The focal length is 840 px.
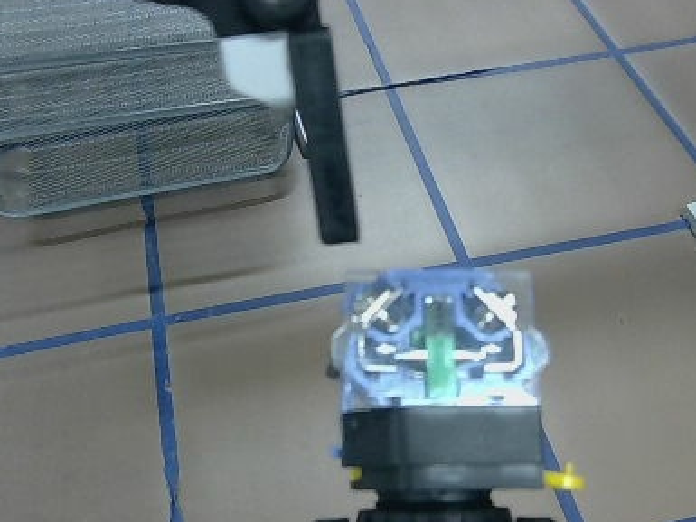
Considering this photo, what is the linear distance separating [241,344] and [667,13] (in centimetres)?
60.9

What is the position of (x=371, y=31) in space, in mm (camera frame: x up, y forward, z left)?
(244, 892, -25)

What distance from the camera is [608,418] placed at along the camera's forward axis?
1.861 ft

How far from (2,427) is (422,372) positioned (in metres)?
0.505

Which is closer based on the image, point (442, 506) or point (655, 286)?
point (442, 506)

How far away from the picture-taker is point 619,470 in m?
0.541

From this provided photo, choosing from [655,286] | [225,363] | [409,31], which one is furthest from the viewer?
[409,31]

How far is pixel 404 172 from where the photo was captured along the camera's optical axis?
74.1 cm

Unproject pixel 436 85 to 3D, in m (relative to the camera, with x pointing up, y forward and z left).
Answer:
(0.172, 0.825, -0.087)

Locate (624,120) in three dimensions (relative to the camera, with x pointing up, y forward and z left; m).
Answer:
(0.132, 0.784, -0.260)

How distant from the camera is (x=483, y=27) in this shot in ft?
2.928

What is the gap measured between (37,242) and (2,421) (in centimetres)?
17.0

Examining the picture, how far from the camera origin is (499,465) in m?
0.140

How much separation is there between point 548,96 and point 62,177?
1.499 ft

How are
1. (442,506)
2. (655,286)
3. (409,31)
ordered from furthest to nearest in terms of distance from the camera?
(409,31) → (655,286) → (442,506)

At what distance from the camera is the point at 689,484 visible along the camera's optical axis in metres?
0.532

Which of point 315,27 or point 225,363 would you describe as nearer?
point 315,27

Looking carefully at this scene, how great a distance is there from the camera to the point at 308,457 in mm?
553

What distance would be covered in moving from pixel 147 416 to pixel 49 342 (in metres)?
0.105

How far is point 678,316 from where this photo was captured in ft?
2.046

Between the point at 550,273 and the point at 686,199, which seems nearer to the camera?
the point at 550,273

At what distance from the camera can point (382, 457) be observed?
0.141 meters

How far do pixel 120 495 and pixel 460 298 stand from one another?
17.60 inches
